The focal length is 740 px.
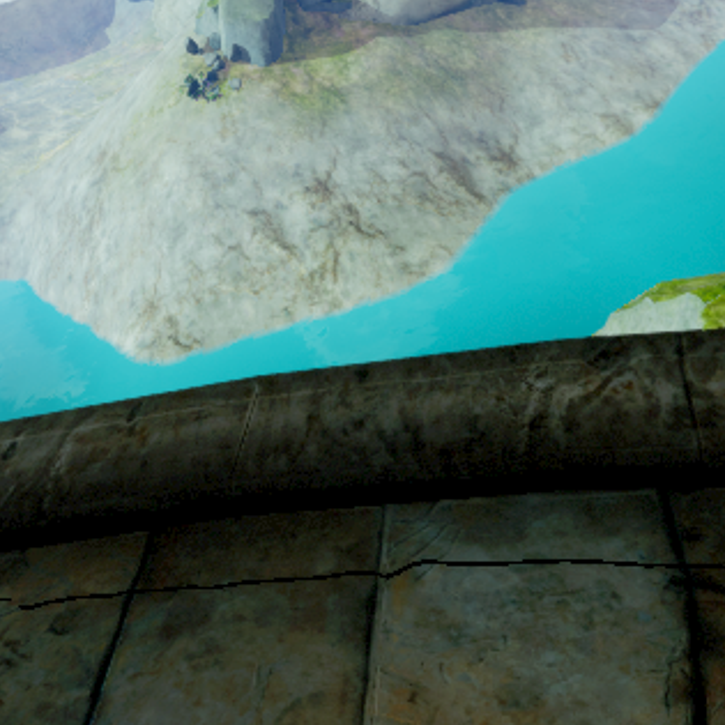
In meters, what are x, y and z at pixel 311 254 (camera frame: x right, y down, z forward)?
(-1.82, -4.14, 27.32)

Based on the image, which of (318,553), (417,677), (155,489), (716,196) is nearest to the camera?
(417,677)

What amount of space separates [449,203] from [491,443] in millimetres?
27949

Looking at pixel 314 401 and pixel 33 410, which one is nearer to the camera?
pixel 314 401

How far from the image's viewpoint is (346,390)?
1.45 m

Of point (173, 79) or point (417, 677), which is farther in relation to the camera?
point (173, 79)

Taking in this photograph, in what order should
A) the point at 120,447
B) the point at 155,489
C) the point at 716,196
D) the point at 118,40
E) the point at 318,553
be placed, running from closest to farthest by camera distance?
the point at 318,553 < the point at 155,489 < the point at 120,447 < the point at 716,196 < the point at 118,40

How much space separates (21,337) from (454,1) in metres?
24.4

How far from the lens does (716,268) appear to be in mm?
24795

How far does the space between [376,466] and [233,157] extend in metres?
28.6

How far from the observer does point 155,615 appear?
1337 millimetres

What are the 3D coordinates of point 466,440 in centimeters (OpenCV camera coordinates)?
(18, 12, 127)

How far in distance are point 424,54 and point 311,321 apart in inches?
504

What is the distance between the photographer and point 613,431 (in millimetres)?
1192

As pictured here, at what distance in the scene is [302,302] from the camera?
27149 mm

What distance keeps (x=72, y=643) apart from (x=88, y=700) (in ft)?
0.38

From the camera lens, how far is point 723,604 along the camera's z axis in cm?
105

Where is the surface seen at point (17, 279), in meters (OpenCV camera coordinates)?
(-15.98, -4.14, 35.73)

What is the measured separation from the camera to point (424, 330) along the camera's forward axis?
1031 inches

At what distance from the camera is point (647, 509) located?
1.18 metres

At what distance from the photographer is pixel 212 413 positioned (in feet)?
4.98

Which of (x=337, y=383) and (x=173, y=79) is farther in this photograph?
(x=173, y=79)

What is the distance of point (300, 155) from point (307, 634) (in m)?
28.3
